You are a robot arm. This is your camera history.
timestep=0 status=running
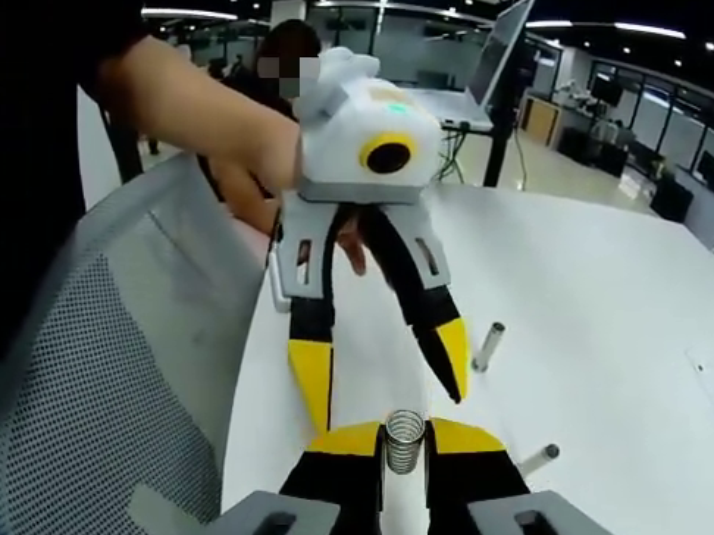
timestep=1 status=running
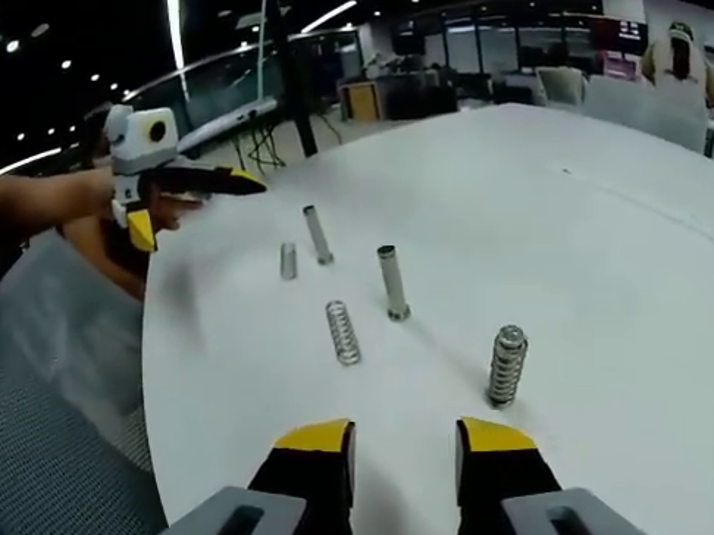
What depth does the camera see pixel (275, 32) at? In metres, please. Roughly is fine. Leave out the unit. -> 0.55
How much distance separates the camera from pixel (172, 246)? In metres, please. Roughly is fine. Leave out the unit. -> 0.48
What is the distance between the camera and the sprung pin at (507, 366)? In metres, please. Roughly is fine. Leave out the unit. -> 0.13
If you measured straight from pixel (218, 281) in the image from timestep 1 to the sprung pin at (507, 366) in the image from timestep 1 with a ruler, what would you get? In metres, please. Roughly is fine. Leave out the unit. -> 0.31
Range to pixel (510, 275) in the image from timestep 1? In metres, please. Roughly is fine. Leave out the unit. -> 0.23
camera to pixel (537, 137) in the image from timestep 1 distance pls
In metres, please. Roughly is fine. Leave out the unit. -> 0.57
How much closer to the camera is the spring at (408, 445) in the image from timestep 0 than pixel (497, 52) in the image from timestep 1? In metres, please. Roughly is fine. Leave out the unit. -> 3.55
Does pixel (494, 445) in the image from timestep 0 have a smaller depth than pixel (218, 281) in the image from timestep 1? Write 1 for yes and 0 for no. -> 1
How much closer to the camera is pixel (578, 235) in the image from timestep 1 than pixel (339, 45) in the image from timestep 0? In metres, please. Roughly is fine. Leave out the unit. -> 4.04
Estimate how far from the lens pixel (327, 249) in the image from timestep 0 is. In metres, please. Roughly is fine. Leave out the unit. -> 0.17
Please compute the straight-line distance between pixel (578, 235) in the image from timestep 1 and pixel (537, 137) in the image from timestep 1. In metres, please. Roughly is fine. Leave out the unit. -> 0.45
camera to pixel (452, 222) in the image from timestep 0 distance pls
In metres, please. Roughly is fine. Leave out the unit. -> 0.48
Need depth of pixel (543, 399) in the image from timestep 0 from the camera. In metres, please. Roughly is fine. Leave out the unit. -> 0.23
